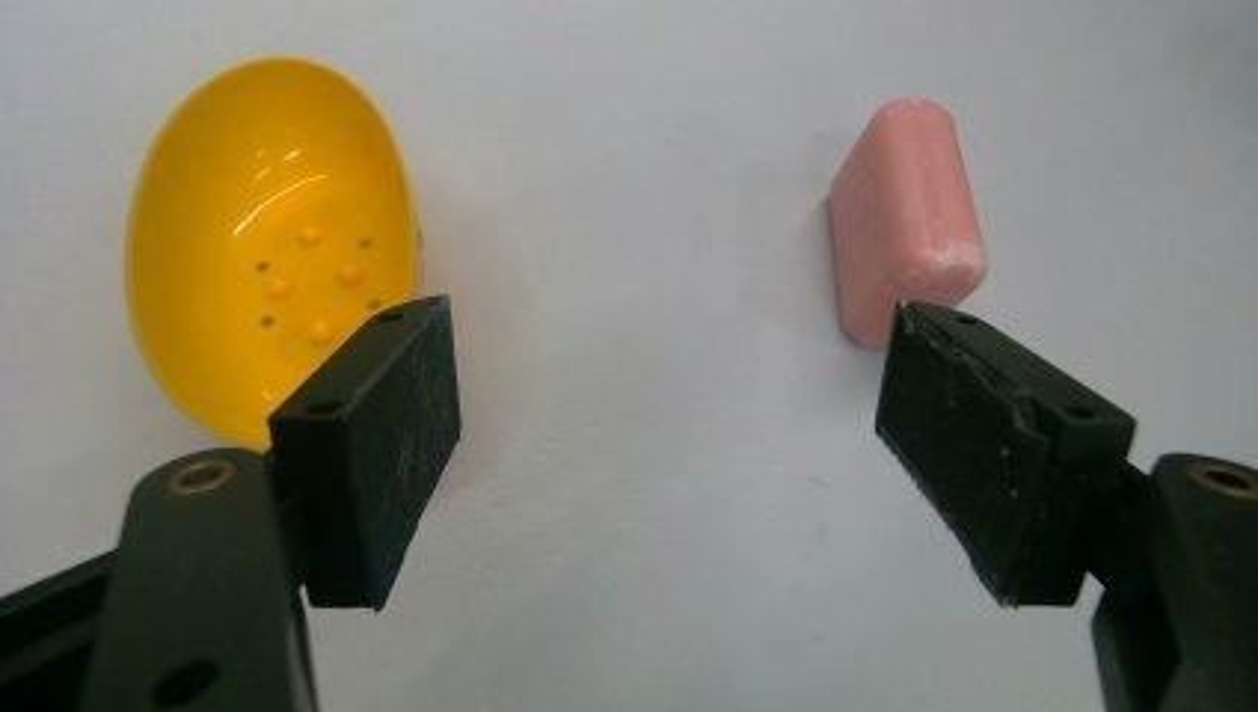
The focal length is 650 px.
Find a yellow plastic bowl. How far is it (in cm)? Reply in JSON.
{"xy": [274, 235], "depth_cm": 20.7}
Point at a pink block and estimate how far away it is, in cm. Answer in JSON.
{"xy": [909, 256], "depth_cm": 20.0}
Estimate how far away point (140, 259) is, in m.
0.17
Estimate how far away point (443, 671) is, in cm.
17.9
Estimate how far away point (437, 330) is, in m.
0.10
